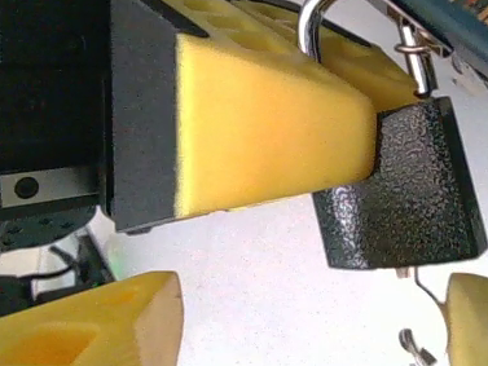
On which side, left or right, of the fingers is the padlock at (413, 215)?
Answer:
right
